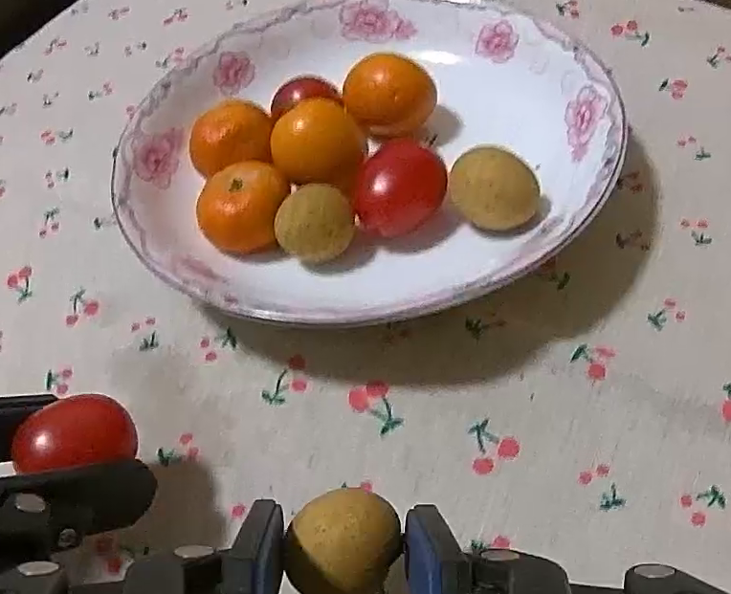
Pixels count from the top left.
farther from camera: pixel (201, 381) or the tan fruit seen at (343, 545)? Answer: pixel (201, 381)
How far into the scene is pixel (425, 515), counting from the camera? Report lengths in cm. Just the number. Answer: 13.0
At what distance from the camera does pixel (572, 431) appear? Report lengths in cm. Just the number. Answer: 20.0
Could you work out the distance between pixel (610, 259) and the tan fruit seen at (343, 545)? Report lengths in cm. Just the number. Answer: 15.2
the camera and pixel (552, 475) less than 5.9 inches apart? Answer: no
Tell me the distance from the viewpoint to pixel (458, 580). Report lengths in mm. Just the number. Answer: 101
